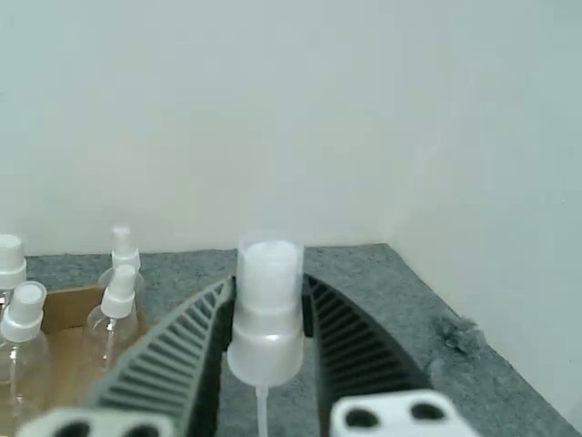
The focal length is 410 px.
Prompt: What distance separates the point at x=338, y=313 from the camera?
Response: It's 0.105 metres away.

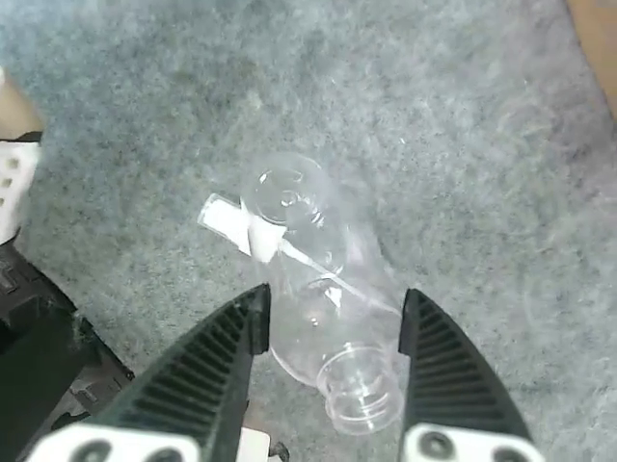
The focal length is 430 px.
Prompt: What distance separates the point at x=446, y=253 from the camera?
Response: It's 0.237 metres away.

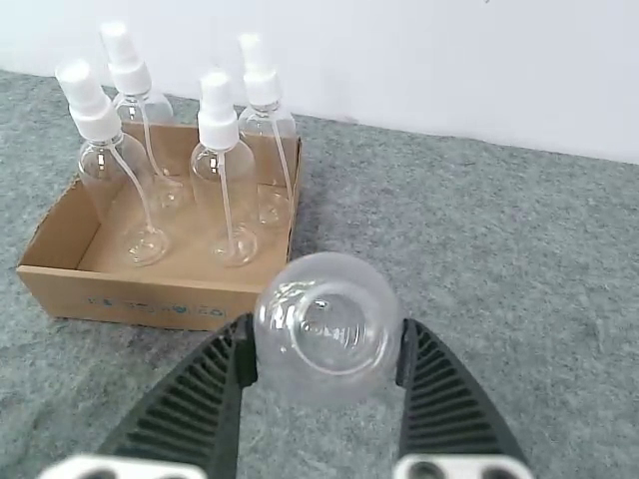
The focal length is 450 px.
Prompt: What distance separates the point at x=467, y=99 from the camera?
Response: It's 0.437 metres away.

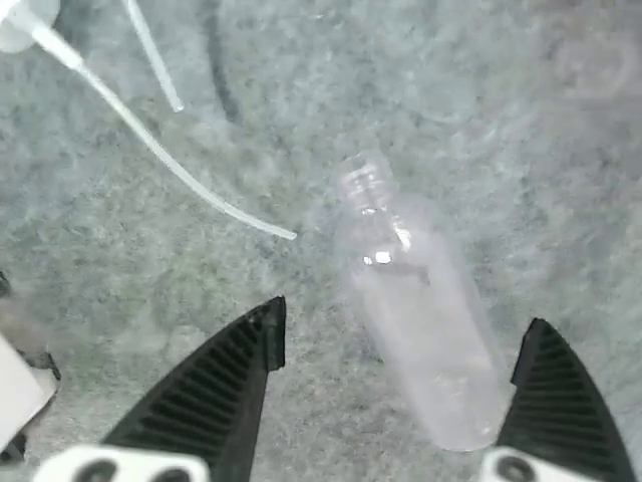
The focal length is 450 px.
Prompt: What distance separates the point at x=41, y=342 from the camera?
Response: It's 0.196 metres away.

